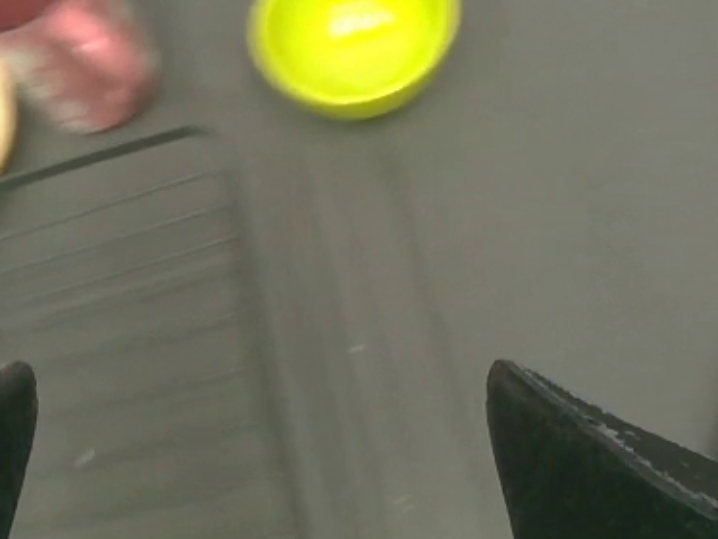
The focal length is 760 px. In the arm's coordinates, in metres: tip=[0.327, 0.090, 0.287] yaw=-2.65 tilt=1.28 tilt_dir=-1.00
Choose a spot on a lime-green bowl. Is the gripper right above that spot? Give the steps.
Lime-green bowl: at (353, 22)
Spot straight below the gripper: (398, 508)
Offset right in the picture ≈ -0.006 m
Offset up in the picture ≈ 0.280 m
Picture right, in the arm's axes = (cos(yaw), sin(yaw)) = (cos(-2.65), sin(-2.65)) = (-0.882, -0.472)
Picture up, in the arm's axes = (-sin(yaw), cos(yaw)) = (0.472, -0.882)
Move = offset right * picture right + offset up * picture up = -0.006 * (-0.882, -0.472) + 0.280 * (0.472, -0.882) = (0.137, -0.244) m
Target = tip + move = (0.327, 0.090) + (0.137, -0.244) = (0.464, -0.154) m
Length of the move = sqrt(0.137^2 + (-0.244)^2) = 0.280 m
Lined up (within 0.02 m)? 0.280 >= 0.02, so no
